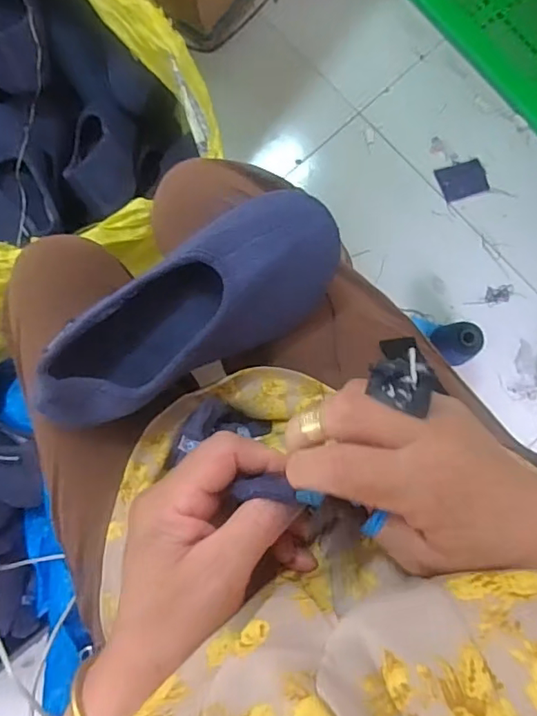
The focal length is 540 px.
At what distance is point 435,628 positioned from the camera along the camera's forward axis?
0.196 metres

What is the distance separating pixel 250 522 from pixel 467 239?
0.804 metres

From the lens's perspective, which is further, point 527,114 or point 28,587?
point 527,114

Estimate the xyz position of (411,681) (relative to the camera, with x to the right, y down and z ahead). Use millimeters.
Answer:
(47, 107, 177)

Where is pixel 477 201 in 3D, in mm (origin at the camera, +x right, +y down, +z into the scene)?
(360, -271, 920)

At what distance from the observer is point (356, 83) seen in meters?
0.952

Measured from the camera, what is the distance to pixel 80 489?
0.429 m

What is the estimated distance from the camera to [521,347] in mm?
883

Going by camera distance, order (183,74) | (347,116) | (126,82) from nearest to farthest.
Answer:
(183,74) < (126,82) < (347,116)

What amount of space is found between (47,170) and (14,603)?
574mm

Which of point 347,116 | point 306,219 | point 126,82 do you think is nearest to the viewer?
point 306,219

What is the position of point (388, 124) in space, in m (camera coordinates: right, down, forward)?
(0.211, -0.408, 0.934)

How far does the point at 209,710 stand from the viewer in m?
0.187

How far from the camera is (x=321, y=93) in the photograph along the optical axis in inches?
38.06

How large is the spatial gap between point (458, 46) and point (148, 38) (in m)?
0.575

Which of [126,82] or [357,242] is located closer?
[126,82]

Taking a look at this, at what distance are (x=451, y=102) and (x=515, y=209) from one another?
8.54 inches

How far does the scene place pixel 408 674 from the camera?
17.9cm

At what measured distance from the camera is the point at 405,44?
0.939m

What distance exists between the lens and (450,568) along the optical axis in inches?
8.88

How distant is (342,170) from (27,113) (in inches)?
19.75

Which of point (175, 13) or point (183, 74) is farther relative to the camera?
point (175, 13)

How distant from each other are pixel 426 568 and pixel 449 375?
22.4 cm
